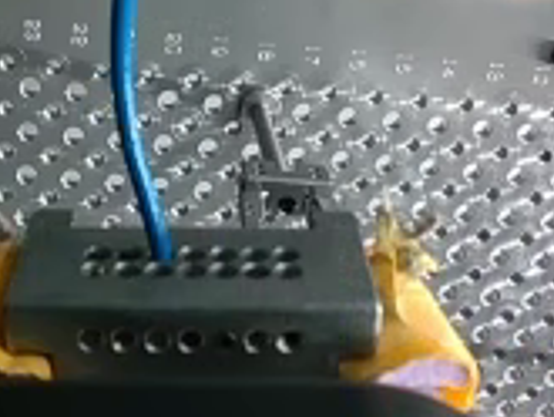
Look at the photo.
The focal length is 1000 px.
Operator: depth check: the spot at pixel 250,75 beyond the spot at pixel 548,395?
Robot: No.
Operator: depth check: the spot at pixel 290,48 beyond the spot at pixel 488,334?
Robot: No.
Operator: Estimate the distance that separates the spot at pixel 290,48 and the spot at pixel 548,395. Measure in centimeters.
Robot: 22.1
